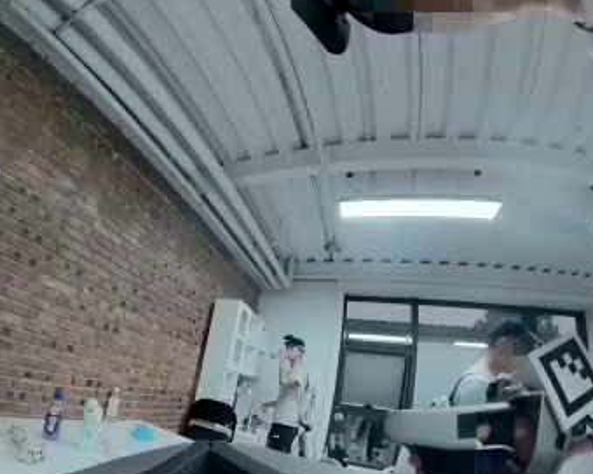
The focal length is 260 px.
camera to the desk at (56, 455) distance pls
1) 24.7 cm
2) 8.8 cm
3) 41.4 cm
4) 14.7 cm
3)
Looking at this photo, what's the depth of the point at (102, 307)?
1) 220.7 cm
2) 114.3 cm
2)
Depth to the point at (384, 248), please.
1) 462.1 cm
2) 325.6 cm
2)
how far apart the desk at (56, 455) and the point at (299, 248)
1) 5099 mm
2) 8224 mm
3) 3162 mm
3)
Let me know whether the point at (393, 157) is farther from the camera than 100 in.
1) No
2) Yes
1)
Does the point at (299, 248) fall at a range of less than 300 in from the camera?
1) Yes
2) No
1)
